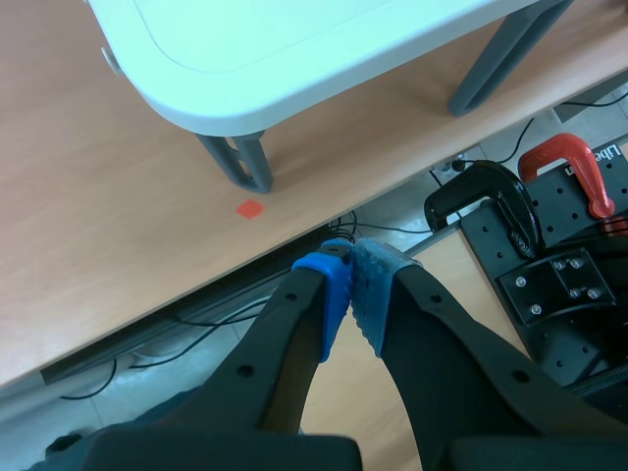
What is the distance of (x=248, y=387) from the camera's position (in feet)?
0.210

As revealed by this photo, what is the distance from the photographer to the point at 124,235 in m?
0.416

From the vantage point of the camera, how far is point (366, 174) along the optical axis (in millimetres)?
420

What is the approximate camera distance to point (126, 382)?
1119 millimetres

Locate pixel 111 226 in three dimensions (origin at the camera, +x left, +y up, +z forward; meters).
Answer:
(0.224, 0.019, 0.416)

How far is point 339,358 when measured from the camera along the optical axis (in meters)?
0.383

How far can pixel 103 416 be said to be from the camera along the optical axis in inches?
43.75

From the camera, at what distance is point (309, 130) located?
1.388 ft

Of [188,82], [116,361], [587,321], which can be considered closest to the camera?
[188,82]

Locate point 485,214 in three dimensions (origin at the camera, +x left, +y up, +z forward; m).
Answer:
(-0.172, 0.030, 0.395)

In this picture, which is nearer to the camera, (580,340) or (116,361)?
(580,340)

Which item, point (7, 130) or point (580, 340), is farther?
point (7, 130)

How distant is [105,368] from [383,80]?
44.18 inches

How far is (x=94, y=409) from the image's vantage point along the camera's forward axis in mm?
1112

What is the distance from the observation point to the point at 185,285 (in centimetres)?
41.3

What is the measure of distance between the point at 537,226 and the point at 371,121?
0.201 metres

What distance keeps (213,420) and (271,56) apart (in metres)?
0.186

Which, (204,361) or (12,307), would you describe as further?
(204,361)

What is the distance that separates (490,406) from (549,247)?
0.383m

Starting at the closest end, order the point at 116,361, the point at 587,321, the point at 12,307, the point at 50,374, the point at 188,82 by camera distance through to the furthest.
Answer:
the point at 188,82 → the point at 587,321 → the point at 12,307 → the point at 50,374 → the point at 116,361

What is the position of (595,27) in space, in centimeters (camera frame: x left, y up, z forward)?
(-32.1, 25.0, 44.2)

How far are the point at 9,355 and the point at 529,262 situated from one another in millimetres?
544

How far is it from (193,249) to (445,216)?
12.42 inches
